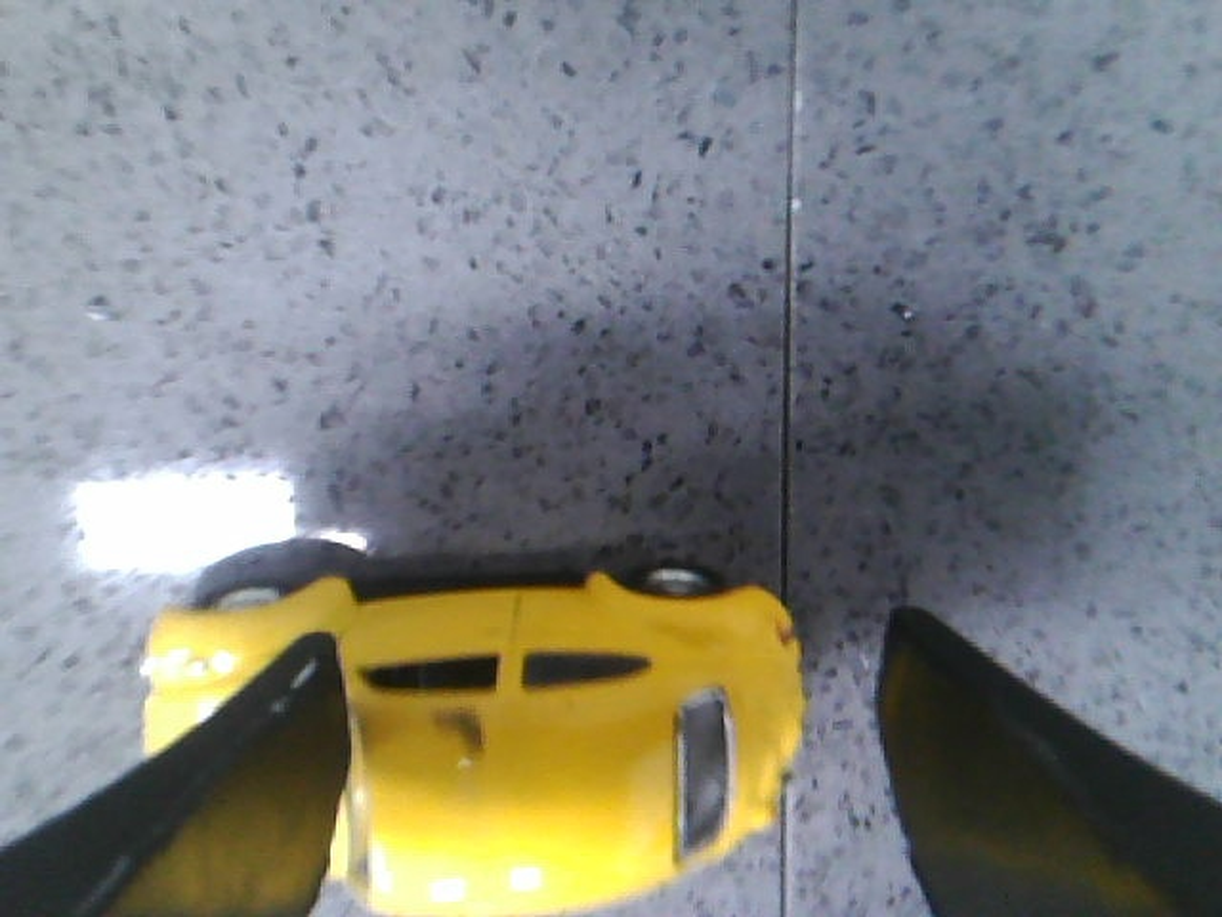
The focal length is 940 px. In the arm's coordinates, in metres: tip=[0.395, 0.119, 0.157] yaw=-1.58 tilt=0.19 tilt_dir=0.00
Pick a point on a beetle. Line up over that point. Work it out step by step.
Beetle: at (556, 755)
Where the gripper would land: (628, 652)
Error right in the image ≈ -0.009 m
Error up in the image ≈ -0.008 m
Image right, in the arm's axes = (cos(yaw), sin(yaw)) = (cos(-1.58), sin(-1.58)) = (-0.009, -1.000)
Image up, in the arm's axes = (-sin(yaw), cos(yaw)) = (1.000, -0.009)
Move = error right × image right + error up × image up = -0.009 × (-0.009, -1.000) + (-0.008) × (1.000, -0.009) = (-0.008, 0.009) m
New position = tip + move = (0.395, 0.119) + (-0.008, 0.009) = (0.387, 0.128) m
Distance to move = √((-0.008)² + 0.009²) = 0.012 m
Lined up already (within 0.02 m)? 0.012 < 0.02, so yes
